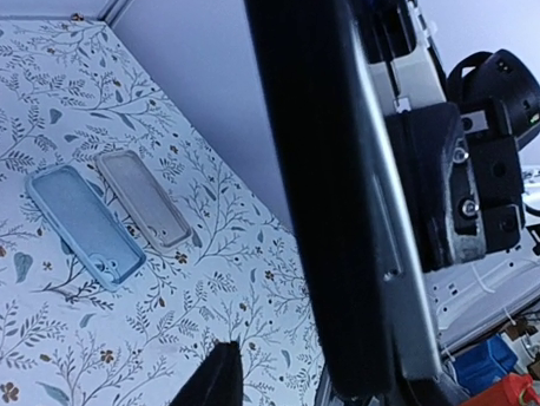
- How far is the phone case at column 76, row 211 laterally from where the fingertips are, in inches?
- left by 10.2 inches
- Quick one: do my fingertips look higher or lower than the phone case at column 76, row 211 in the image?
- lower
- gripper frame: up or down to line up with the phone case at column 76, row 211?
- down
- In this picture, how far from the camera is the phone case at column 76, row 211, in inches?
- 15.3 inches
